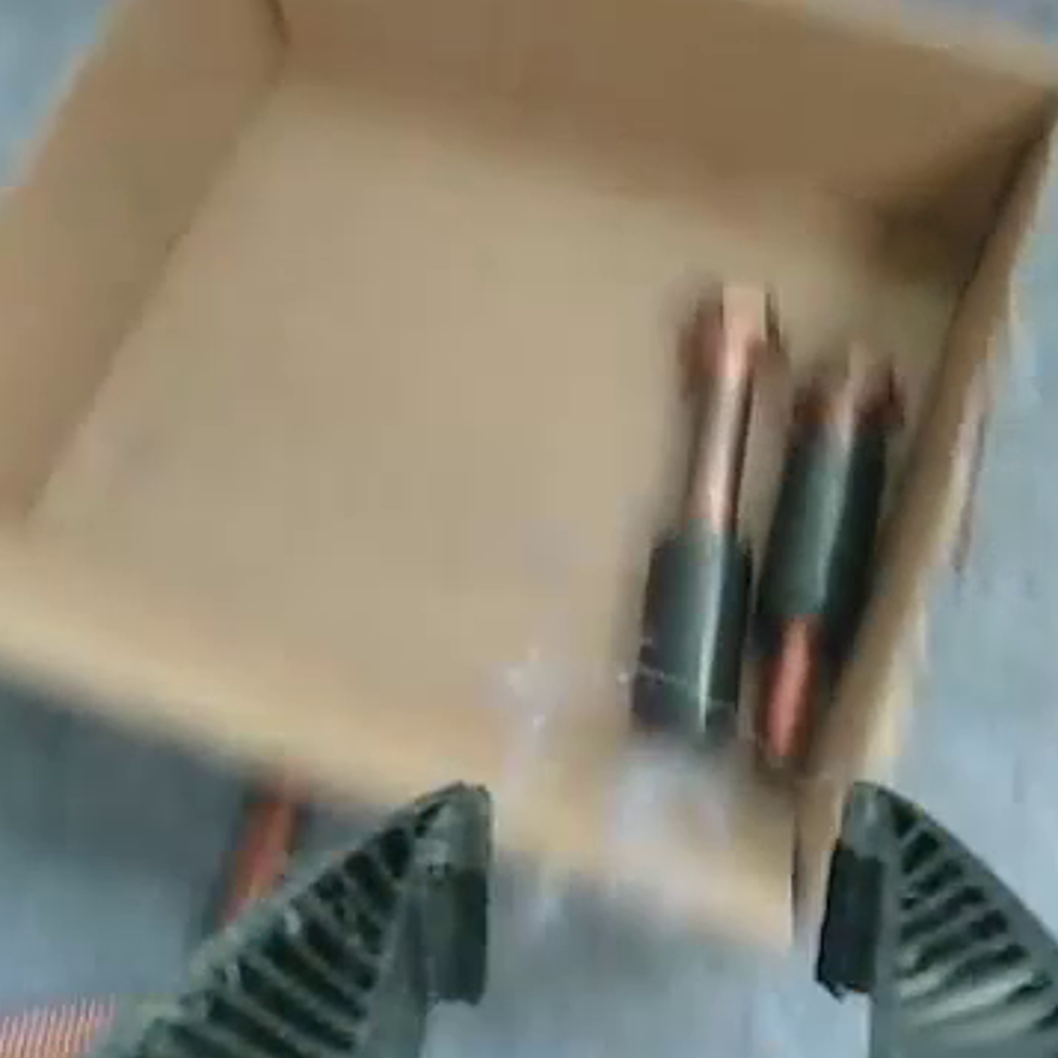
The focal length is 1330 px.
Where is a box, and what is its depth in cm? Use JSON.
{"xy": [268, 448], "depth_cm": 24.8}
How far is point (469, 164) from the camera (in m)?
0.27
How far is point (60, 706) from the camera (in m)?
0.24
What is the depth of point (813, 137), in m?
0.25
